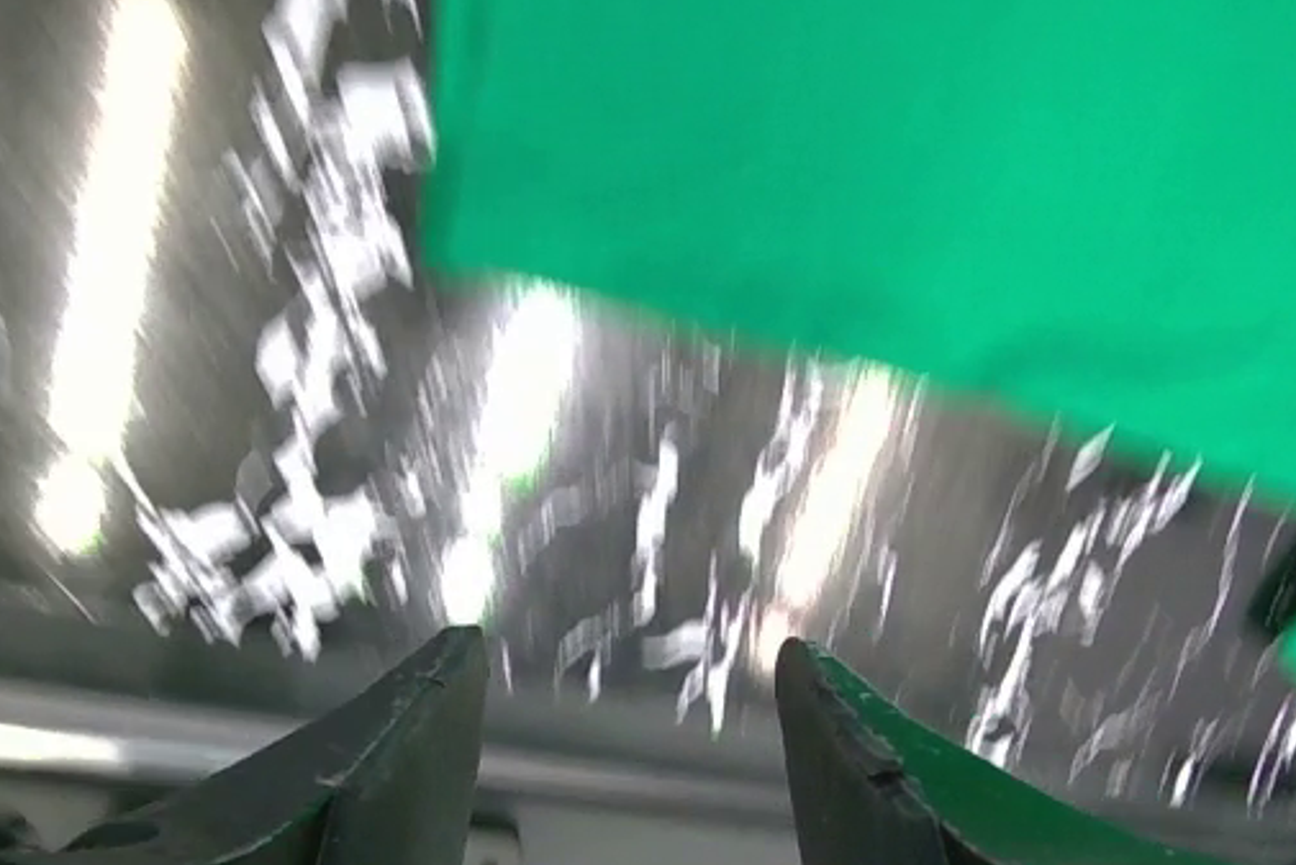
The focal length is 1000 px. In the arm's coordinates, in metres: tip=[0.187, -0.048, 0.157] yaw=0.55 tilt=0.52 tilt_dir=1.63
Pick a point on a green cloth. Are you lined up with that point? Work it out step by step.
Green cloth: at (1089, 160)
Going straight down, the gripper lands at: (499, 386)
Error right in the image ≈ 0.174 m
Error up in the image ≈ 0.061 m
Image right, in the arm's axes = (cos(yaw), sin(yaw)) = (cos(0.55), sin(0.55)) = (0.853, 0.523)
Image up, in the arm's axes = (-sin(yaw), cos(yaw)) = (-0.523, 0.853)
Move = error right * image right + error up * image up = 0.174 * (0.853, 0.523) + 0.061 * (-0.523, 0.853) = (0.117, 0.143) m
New position = tip + move = (0.187, -0.048) + (0.117, 0.143) = (0.304, 0.095) m
Length of the move = sqrt(0.117^2 + 0.143^2) = 0.185 m
Lined up (within 0.02 m)? 0.185 >= 0.02, so no
